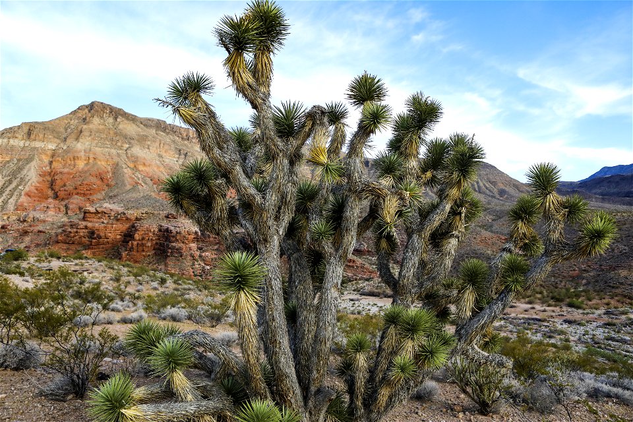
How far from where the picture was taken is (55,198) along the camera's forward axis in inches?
1997

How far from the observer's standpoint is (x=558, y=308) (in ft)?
74.9

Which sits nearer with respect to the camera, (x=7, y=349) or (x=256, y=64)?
(x=256, y=64)

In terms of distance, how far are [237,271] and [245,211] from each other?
1.57m

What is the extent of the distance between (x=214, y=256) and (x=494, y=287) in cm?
3349

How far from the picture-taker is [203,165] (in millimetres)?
5820

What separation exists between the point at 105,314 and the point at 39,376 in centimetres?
588

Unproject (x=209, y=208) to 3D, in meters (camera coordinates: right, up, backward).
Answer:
(-1.92, 0.04, -5.95)

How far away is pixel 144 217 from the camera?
39719 mm

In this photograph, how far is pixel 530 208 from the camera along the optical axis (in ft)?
21.9

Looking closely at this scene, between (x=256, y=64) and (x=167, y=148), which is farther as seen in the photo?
(x=167, y=148)

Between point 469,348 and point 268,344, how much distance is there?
4.18 metres

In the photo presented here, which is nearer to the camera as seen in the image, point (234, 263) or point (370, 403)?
point (234, 263)

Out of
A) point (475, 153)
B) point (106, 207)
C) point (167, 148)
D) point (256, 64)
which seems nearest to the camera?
point (256, 64)

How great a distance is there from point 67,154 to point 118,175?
31.4ft

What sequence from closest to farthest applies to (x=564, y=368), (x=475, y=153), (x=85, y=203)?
(x=475, y=153)
(x=564, y=368)
(x=85, y=203)

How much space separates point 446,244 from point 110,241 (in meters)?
40.2

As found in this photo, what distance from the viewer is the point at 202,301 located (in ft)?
62.6

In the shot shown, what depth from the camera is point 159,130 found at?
77.1m

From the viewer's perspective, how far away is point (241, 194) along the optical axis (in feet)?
16.6

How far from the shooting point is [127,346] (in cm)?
480

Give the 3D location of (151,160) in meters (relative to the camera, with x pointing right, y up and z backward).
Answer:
(-31.12, 9.50, -62.53)

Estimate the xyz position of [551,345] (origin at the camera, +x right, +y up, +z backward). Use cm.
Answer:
(908, -519, -1283)
